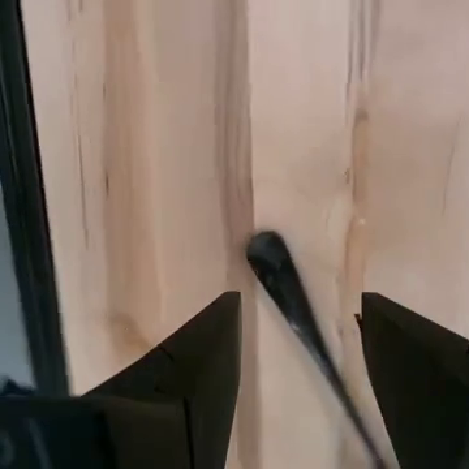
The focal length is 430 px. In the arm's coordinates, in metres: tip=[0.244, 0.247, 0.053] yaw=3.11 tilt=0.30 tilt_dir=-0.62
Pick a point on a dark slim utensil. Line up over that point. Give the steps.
Dark slim utensil: at (271, 261)
Going straight down, the gripper lands at: (332, 252)
Gap right in the image ≈ -0.023 m
Gap up in the image ≈ -0.004 m
Image right, in the arm's axes = (cos(yaw), sin(yaw)) = (cos(3.11), sin(3.11)) = (-1.000, 0.032)
Image up, in the arm's axes = (-sin(yaw), cos(yaw)) = (-0.032, -1.000)
Move = gap right × image right + gap up × image up = -0.023 × (-1.000, 0.032) + (-0.004) × (-0.032, -1.000) = (0.023, 0.003) m
Target = tip + move = (0.244, 0.247) + (0.023, 0.003) = (0.267, 0.250) m
Distance to move = √(0.023² + 0.003²) = 0.023 m
Lined up before moving (within 0.02 m)? 0.023 ≥ 0.02, so no
